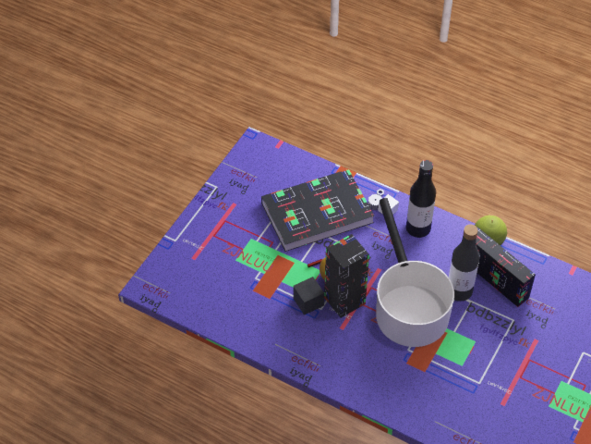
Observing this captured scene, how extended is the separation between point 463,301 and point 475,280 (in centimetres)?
5.9

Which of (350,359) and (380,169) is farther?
(380,169)

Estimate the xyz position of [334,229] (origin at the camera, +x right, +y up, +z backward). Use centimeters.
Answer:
(9.3, -1.9, -296.8)

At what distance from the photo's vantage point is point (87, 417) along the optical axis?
136.46 inches

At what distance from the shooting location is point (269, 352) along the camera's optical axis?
109.73 inches

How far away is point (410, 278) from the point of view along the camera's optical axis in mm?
2871

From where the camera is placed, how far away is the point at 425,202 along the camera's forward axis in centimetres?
287.2

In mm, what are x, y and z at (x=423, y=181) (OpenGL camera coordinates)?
(289, 91, -2838)

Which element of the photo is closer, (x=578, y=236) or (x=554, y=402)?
(x=554, y=402)

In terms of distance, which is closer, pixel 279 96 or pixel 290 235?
pixel 290 235

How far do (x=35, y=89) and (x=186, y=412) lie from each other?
134.4cm

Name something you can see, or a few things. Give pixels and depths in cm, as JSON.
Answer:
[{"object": "pot", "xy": [412, 295], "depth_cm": 287.5}, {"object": "box", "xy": [346, 276], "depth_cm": 272.0}]

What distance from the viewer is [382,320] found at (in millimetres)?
2784

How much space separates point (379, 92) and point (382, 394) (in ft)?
5.538

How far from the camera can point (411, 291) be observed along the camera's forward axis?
113.44 inches

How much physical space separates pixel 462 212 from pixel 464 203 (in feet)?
0.111

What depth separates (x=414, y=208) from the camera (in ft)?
9.523

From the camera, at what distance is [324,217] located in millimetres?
2980
